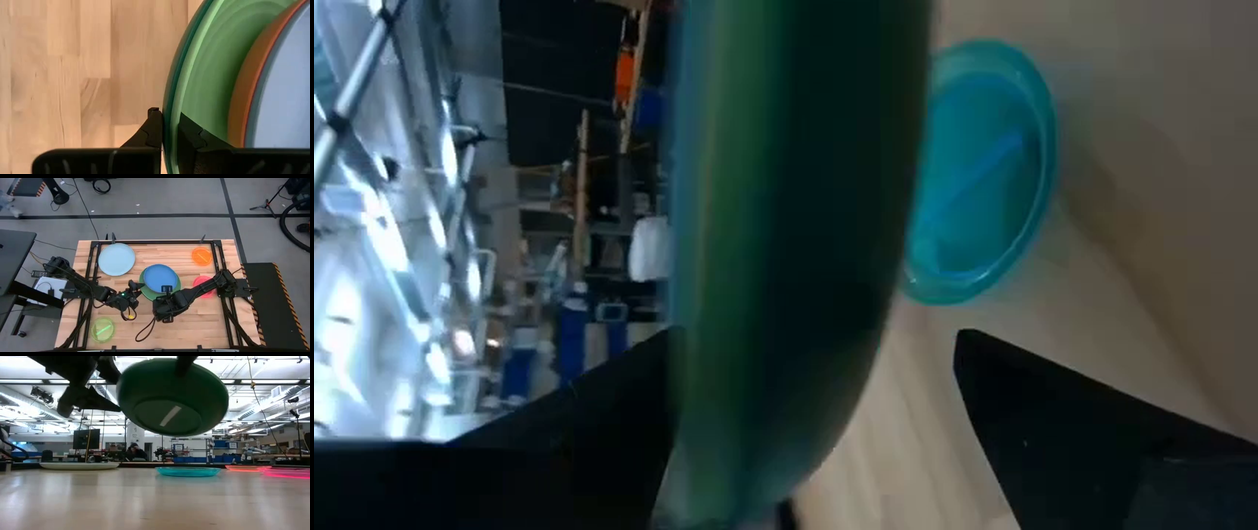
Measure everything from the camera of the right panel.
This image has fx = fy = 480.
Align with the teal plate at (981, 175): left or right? Right.
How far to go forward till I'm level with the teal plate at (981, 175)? 179 mm.
